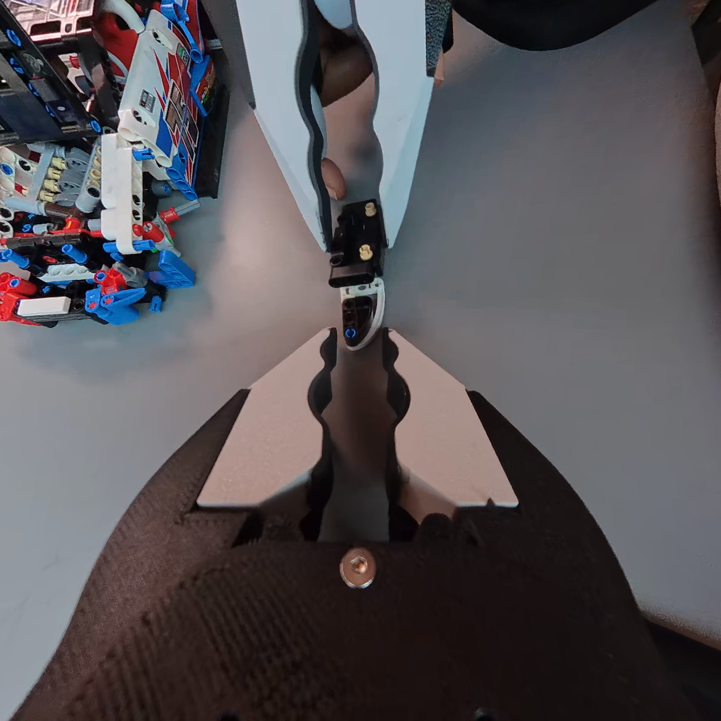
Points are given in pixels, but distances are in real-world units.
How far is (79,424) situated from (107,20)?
21.8 centimetres

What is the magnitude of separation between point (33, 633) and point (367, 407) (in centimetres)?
17.4

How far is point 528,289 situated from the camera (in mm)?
159

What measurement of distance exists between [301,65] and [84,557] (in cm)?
23.2

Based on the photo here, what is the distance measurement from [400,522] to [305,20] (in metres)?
0.201

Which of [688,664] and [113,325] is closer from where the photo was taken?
[688,664]

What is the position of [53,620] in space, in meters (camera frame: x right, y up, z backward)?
(-0.134, -0.113, -0.132)

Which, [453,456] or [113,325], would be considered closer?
[453,456]

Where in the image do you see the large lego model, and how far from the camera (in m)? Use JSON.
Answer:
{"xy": [117, 202], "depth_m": 0.152}

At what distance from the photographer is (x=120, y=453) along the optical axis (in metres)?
0.152

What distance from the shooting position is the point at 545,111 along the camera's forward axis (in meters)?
0.193

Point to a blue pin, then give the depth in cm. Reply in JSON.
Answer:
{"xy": [350, 332], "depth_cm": 14.6}

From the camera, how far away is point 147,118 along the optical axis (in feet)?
0.532

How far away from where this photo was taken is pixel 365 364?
155mm

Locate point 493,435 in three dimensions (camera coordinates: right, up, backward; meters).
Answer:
(0.035, -0.020, -0.080)

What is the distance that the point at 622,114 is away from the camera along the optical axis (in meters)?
0.186

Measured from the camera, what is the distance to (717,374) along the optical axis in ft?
0.451

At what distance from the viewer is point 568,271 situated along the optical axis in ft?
0.523

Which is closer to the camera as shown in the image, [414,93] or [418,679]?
[418,679]
